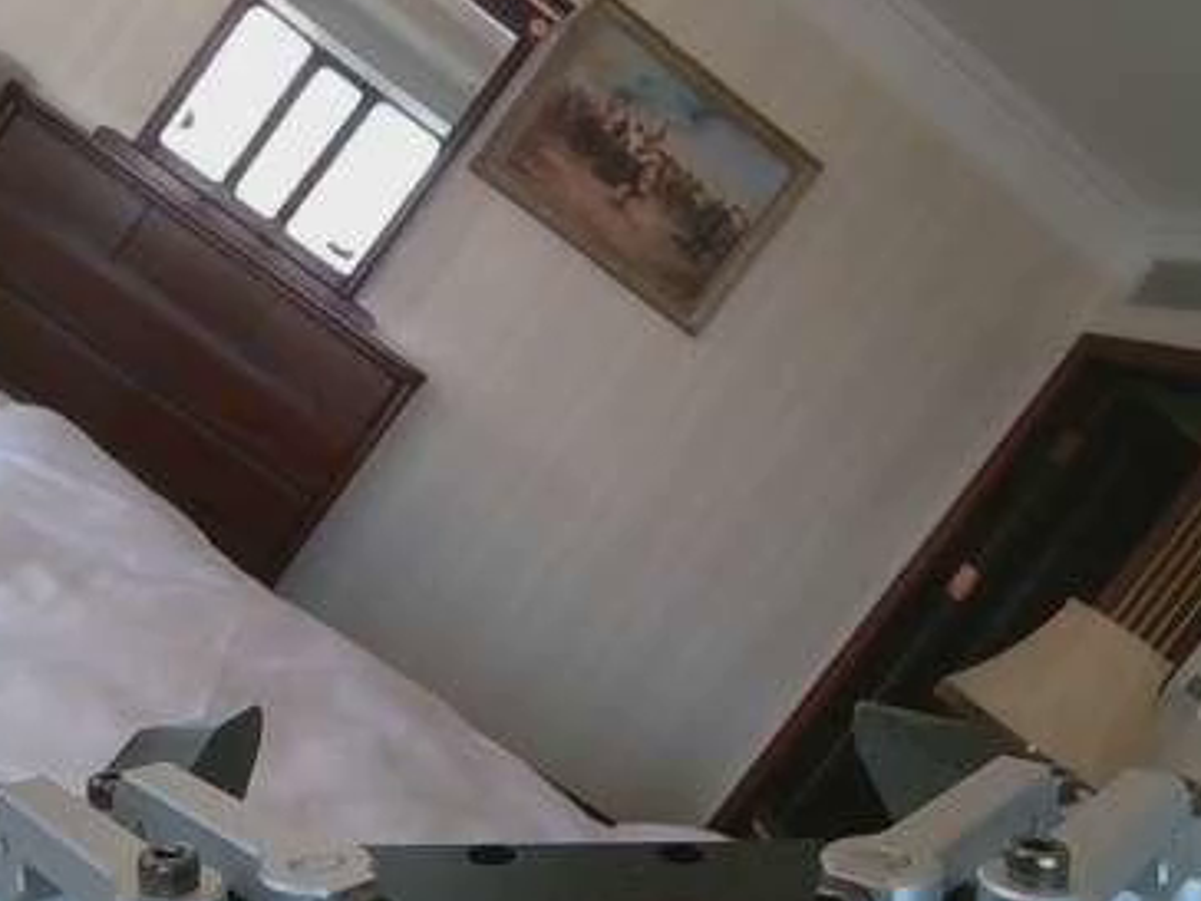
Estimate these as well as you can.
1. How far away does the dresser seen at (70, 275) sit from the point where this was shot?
I'd estimate 293.7 centimetres.
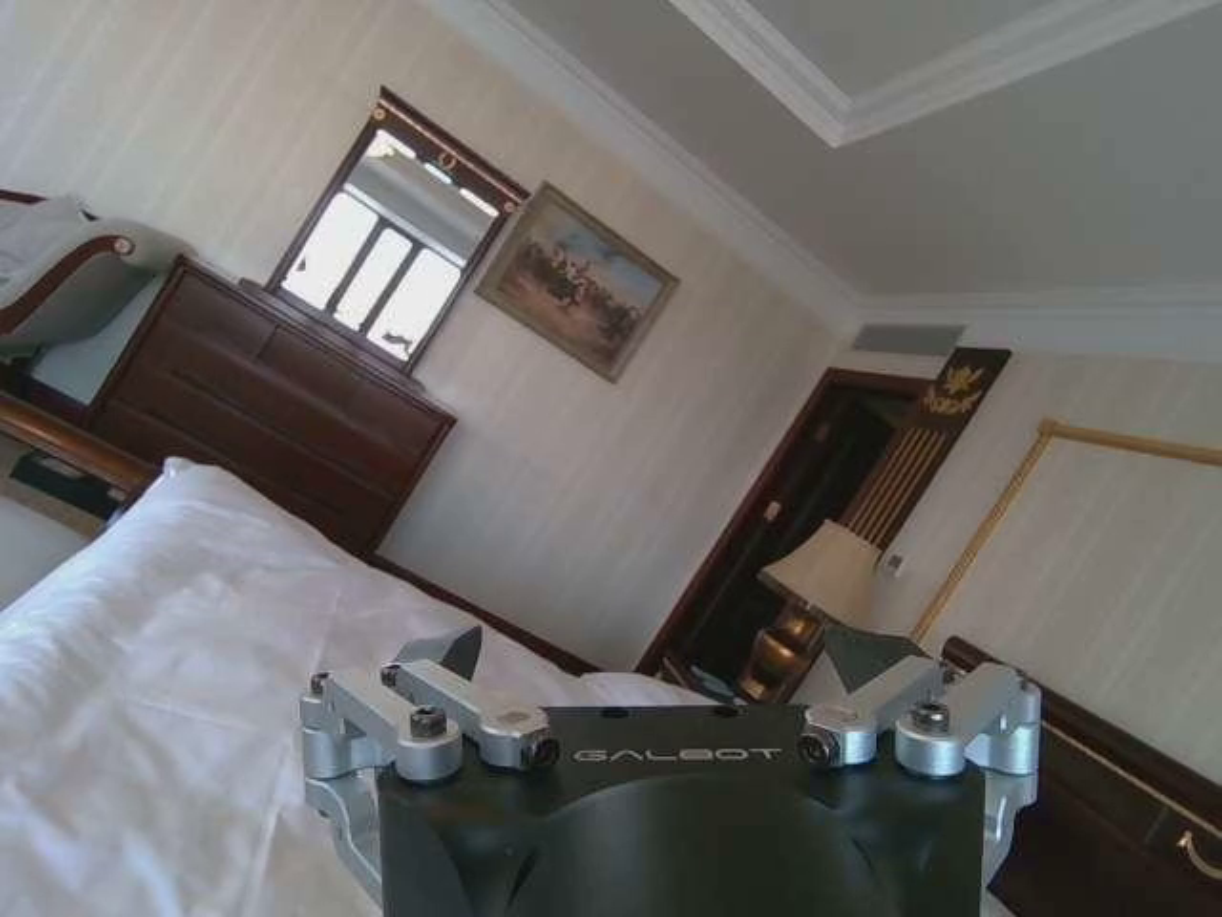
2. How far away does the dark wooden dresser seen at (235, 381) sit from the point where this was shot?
I'd estimate 276.3 centimetres.
